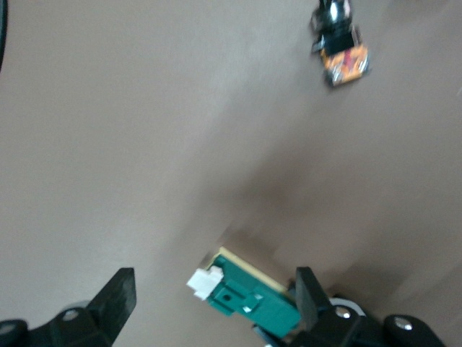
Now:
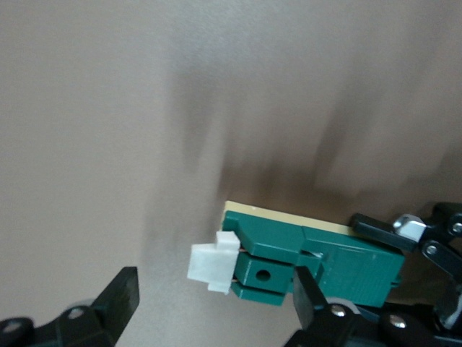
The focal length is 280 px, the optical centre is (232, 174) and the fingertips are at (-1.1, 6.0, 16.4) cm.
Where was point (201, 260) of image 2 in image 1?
[198, 278]
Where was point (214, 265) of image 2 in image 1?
[204, 283]
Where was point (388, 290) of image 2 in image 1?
[287, 330]
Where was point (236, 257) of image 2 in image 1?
[217, 283]
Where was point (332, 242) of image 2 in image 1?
[269, 293]
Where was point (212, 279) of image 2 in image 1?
[200, 290]
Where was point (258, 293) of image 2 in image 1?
[220, 306]
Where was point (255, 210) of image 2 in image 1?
[236, 258]
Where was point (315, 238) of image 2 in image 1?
[261, 288]
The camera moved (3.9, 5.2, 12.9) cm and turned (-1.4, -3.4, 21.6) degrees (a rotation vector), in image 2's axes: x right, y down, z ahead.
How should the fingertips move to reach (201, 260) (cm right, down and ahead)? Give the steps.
In image 1: (198, 278)
Lens distortion: small
With the camera's turn undone = (198, 278) rotated by (1.4, 3.4, -21.6) degrees = (253, 272)
Disparity in x = 253 - 201 = 52 px
Pixels from centre = 253 - 232 = 21 px
Depth = (focal length * move right - pixels from centre * move ahead) / disparity = (280 * 3.9 - 21 * 12.9) / 52 = (1092 - 270.9) / 52 = 821.1 / 52 = 15.8 cm
Right of the camera = (x - centre x) * depth / focal length = (201 - 232) * 15.8 / 280 = -1.7 cm
Down from the camera = (y - centre y) * depth / focal length = (260 - 174) * 15.8 / 280 = 4.9 cm
Offset = (right, down, depth) - fingertips = (-1.7, 4.9, 15.8) - (-1.1, 6.0, 16.4) = (-0.6, -1.1, -0.6) cm
Would the fingertips close on that exact spot? maybe
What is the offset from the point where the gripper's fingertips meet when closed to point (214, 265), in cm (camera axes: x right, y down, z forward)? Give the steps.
In image 1: (204, 283)
Lens distortion: small
With the camera's turn undone = (204, 283) rotated by (1.4, 3.4, -21.6) degrees = (261, 275)
Disparity in x = 261 - 214 = 47 px
Pixels from centre = 261 - 232 = 29 px
Depth = (focal length * move right - pixels from centre * move ahead) / disparity = (280 * 3.9 - 29 * 12.9) / 47 = (1092 - 374.1) / 47 = 717.9 / 47 = 15.3 cm
Right of the camera = (x - centre x) * depth / focal length = (214 - 232) * 15.3 / 280 = -1.0 cm
Down from the camera = (y - centre y) * depth / focal length = (265 - 174) * 15.3 / 280 = 5.0 cm
Offset = (right, down, depth) - fingertips = (-1.0, 5.0, 15.3) - (-1.1, 6.0, 16.4) = (0.1, -1.0, -1.1) cm
Would the fingertips close on that exact spot? maybe
